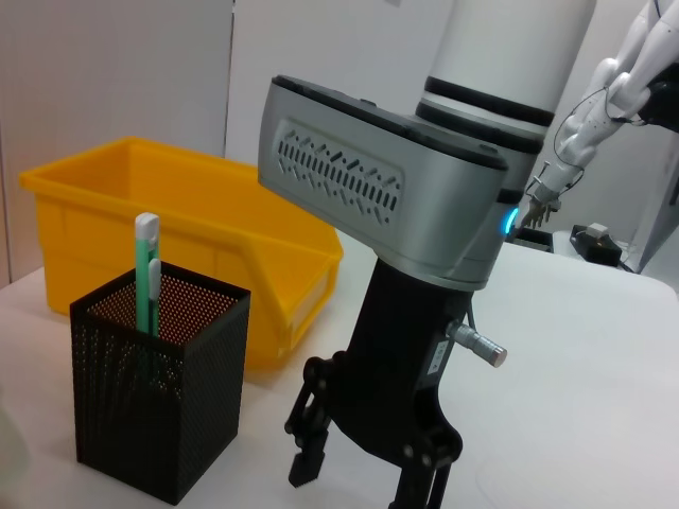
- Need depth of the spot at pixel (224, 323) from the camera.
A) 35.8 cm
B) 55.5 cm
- A
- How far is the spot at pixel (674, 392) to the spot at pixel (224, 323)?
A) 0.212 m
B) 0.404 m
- B
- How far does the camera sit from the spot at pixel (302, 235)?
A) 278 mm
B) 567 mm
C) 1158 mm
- B
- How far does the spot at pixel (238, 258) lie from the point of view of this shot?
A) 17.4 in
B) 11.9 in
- A
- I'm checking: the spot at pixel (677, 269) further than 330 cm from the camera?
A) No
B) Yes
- A
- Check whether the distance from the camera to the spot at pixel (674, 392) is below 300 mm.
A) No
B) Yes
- A
